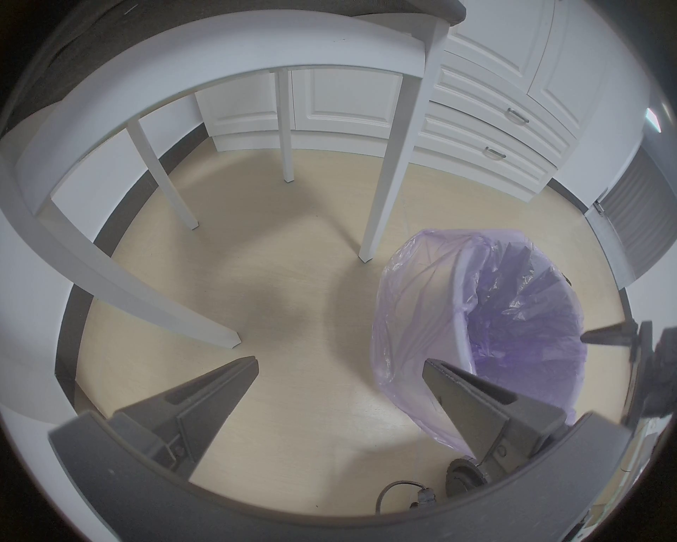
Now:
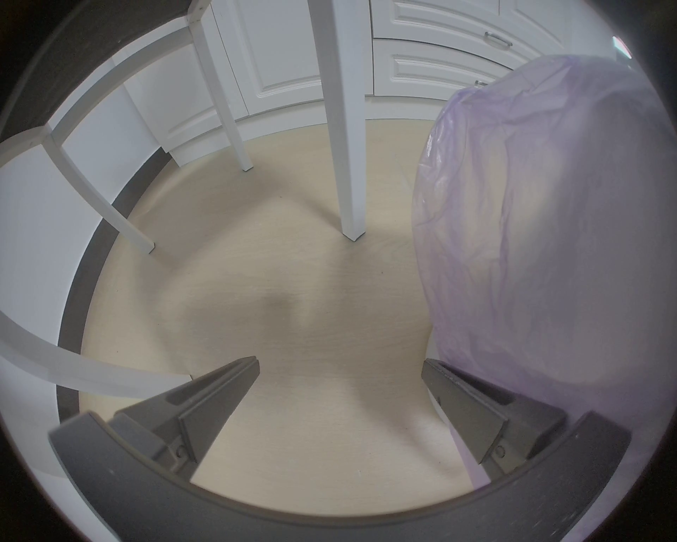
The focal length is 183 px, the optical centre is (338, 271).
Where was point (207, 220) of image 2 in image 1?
[254, 217]
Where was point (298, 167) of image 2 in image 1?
[331, 193]
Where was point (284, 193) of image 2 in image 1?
[320, 213]
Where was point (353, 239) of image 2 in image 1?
[364, 261]
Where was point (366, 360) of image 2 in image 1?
[361, 335]
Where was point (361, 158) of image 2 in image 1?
[384, 223]
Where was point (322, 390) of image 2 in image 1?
[333, 348]
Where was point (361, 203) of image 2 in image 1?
[376, 243]
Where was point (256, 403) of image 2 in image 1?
[288, 353]
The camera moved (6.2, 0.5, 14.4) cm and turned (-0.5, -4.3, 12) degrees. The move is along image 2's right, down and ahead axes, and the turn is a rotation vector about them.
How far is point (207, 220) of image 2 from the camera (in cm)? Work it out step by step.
Match in image 1: (254, 217)
Lens distortion: too large to triangulate
Depth ~ 33.9 cm
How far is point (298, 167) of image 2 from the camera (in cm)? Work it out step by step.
Match in image 1: (331, 193)
Lens distortion: too large to triangulate
Depth ~ 38.7 cm
